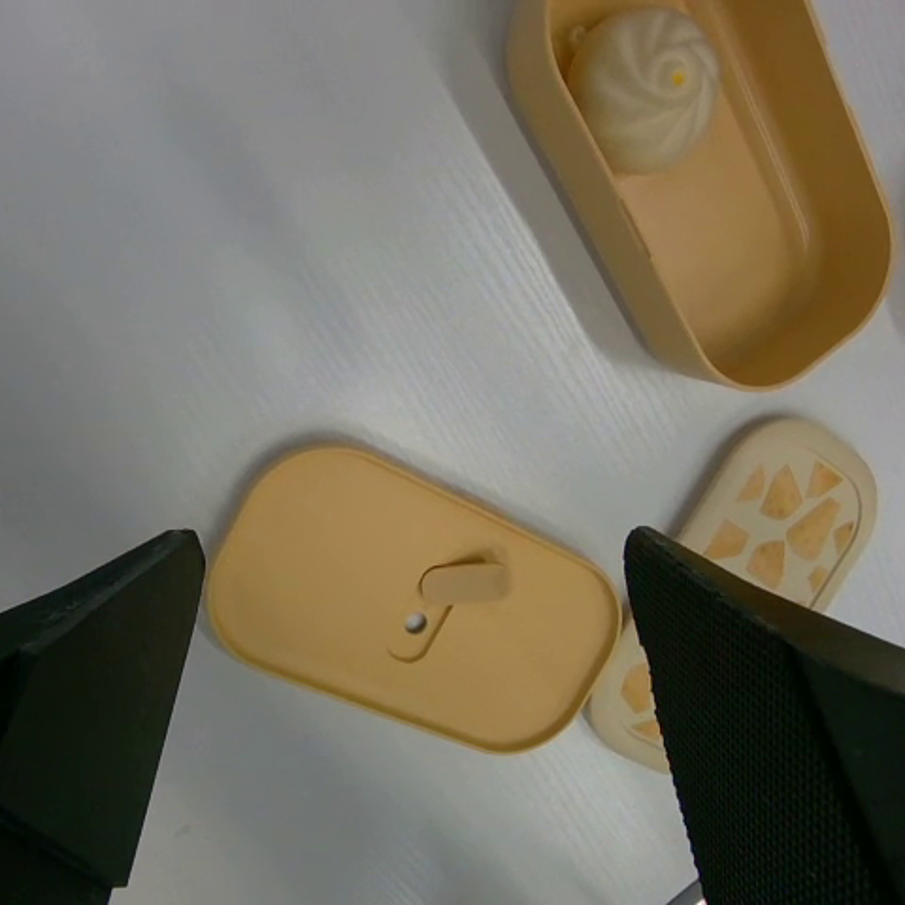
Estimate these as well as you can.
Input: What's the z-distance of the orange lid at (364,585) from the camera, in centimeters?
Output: 31.1
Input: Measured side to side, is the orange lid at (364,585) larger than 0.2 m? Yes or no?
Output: no
